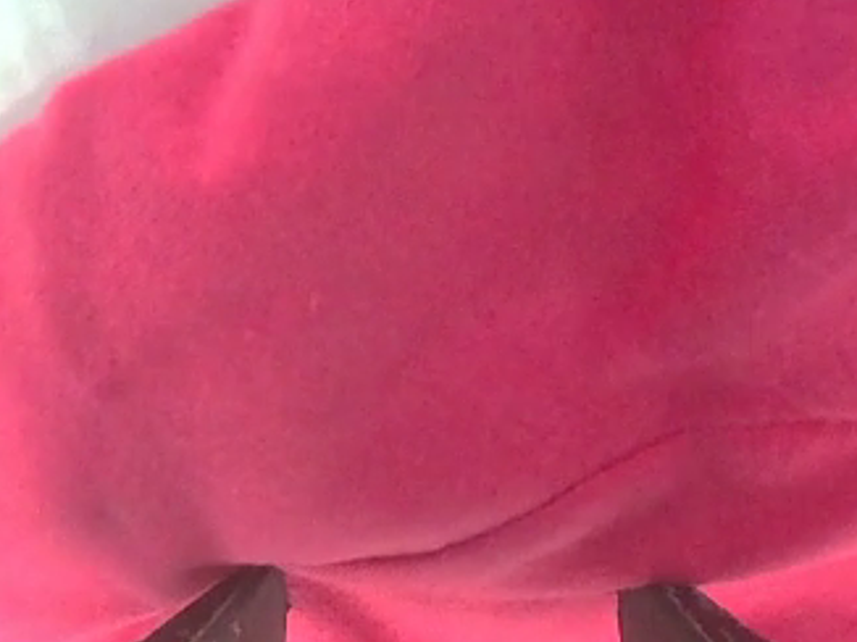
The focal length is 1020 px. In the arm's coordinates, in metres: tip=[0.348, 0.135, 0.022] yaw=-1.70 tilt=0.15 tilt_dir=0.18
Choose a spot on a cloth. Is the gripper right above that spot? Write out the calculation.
Cloth: at (755, 203)
Where the gripper would land: (446, 571)
Error right in the image ≈ 0.036 m
Error up in the image ≈ 0.056 m
Image right, in the arm's axes = (cos(yaw), sin(yaw)) = (cos(-1.70), sin(-1.70)) = (-0.129, -0.992)
Image up, in the arm's axes = (-sin(yaw), cos(yaw)) = (0.992, -0.129)
Move = error right * image right + error up * image up = 0.036 * (-0.129, -0.992) + 0.056 * (0.992, -0.129) = (0.051, -0.043) m
Target = tip + move = (0.348, 0.135) + (0.051, -0.043) = (0.399, 0.092) m
Distance to move = sqrt(0.051^2 + (-0.043)^2) = 0.067 m
Lined up (within 0.02 m)? 0.067 >= 0.02, so no
